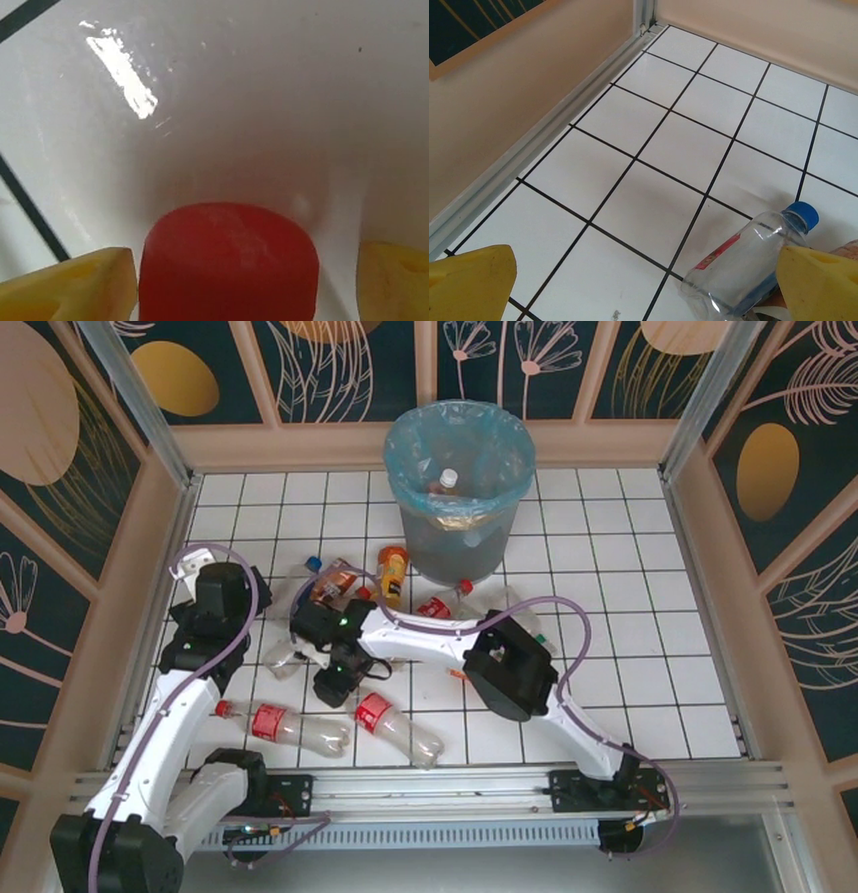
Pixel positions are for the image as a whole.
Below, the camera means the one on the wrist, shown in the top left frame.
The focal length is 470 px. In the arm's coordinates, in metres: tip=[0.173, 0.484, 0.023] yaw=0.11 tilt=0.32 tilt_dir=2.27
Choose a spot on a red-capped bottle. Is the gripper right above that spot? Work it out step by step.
Red-capped bottle: at (229, 282)
Going straight down, the gripper lands at: (244, 269)
Offset right in the picture: about 0.001 m
Offset up in the picture: about 0.007 m, after correcting for the viewing angle (in raw pixels, the point is below the landing spot)
Picture right, in the arm's axes = (cos(yaw), sin(yaw)) = (cos(0.11), sin(0.11)) = (0.994, 0.110)
Picture up, in the arm's axes = (-sin(yaw), cos(yaw)) = (-0.110, 0.994)
Move = offset right * picture right + offset up * picture up = 0.001 * (0.994, 0.110) + 0.007 * (-0.110, 0.994) = (0.000, 0.007) m
Target = tip + move = (0.173, 0.484) + (0.000, 0.007) = (0.173, 0.491) m
Length of the move = sqrt(0.000^2 + 0.007^2) = 0.007 m
Lined up (within 0.02 m)? 0.007 < 0.02, so yes
